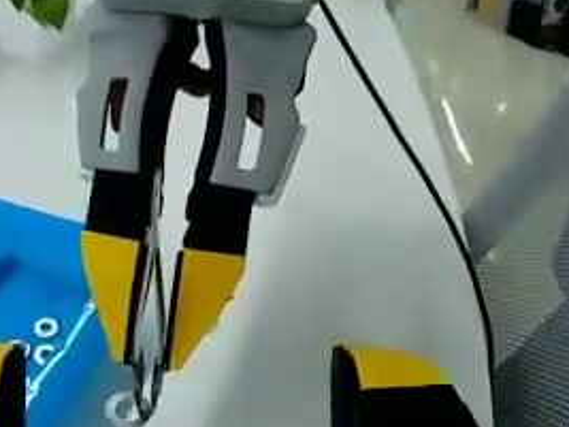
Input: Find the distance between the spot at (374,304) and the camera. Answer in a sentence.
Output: The spot at (374,304) sits about 0.302 m away.
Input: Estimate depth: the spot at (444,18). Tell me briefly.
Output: Roughly 4.736 m.
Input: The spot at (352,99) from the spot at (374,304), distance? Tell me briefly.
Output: ~0.343 m
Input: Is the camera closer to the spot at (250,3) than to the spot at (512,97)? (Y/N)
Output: Y
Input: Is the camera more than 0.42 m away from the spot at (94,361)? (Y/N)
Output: N
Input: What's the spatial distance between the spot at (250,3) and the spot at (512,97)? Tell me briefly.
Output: Around 3.639 m.
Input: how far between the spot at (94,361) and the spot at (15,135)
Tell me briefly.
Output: 0.305 m
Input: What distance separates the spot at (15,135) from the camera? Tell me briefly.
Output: Looks like 0.409 m.
